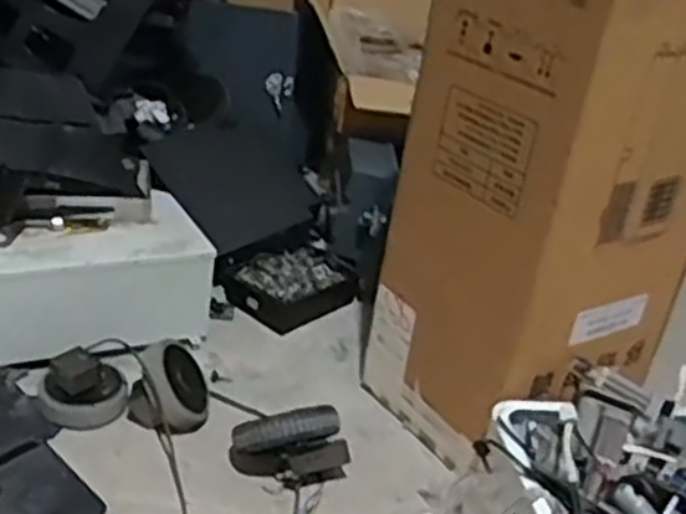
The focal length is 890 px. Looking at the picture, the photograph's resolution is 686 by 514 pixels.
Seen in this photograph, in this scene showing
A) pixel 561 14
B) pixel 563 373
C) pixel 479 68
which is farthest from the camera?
pixel 563 373

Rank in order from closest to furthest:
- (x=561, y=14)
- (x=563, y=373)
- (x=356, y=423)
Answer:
1. (x=561, y=14)
2. (x=563, y=373)
3. (x=356, y=423)

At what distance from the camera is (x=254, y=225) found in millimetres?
1813

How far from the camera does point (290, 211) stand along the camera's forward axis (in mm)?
1814

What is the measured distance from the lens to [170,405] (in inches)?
54.95

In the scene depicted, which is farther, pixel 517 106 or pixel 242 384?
pixel 242 384

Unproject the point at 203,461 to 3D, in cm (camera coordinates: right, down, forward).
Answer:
(-22.1, 32.1, 138.7)

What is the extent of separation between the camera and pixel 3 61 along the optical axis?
1756 mm

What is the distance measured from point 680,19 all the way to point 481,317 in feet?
1.617

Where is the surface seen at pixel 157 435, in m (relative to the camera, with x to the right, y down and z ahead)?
(-0.299, 0.286, 1.408)

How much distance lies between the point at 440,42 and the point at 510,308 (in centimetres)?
39.5

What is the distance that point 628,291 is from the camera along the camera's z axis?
1.399 m

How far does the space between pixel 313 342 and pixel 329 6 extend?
101.1cm

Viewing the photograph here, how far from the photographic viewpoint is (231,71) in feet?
7.062

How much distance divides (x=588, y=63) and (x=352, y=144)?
82.8 centimetres

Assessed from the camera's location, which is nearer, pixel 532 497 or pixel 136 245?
pixel 532 497

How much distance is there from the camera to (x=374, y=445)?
57.61 inches

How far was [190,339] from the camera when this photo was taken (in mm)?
1614

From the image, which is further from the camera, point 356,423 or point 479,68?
point 356,423

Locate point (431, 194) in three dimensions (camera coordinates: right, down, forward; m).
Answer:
(0.132, -0.095, 1.347)

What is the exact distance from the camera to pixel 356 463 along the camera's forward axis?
1.414m

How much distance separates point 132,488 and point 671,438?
0.753 metres

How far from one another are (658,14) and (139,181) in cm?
98.0
